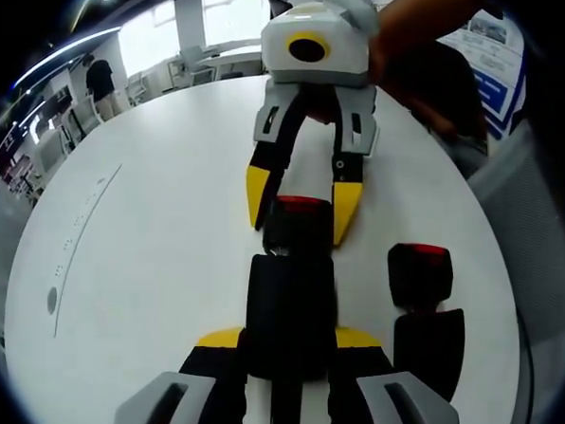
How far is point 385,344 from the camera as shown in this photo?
0.103 meters

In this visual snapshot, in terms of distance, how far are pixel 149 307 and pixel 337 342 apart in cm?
14.2

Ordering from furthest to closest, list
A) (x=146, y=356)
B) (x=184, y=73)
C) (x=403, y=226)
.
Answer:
1. (x=184, y=73)
2. (x=403, y=226)
3. (x=146, y=356)

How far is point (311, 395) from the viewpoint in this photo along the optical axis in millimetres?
86

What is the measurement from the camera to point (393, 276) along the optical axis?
0.411 feet

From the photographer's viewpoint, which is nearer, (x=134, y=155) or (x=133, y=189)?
(x=133, y=189)

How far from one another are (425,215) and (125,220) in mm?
328

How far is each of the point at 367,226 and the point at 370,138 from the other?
0.246ft

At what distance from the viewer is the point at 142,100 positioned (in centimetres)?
283.4

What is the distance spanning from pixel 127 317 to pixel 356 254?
0.201 m

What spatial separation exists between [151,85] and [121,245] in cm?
461.5

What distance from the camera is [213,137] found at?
0.267m

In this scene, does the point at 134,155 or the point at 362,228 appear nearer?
the point at 362,228

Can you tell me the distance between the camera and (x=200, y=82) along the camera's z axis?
1.727 m

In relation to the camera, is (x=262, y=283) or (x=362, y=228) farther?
(x=362, y=228)

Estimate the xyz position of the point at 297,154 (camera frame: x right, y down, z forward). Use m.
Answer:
(0.017, -0.068, 0.229)

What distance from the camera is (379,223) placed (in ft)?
0.544

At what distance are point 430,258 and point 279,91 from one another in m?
0.179

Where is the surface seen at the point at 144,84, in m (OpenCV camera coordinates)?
(-2.773, -2.680, 2.734)

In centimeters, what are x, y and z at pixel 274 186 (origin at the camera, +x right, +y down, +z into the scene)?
(-0.6, -2.1, 16.2)

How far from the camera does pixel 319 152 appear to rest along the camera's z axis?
0.231 metres

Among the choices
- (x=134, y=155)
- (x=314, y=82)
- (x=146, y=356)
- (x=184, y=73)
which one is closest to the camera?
(x=146, y=356)

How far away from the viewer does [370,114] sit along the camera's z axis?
133 millimetres
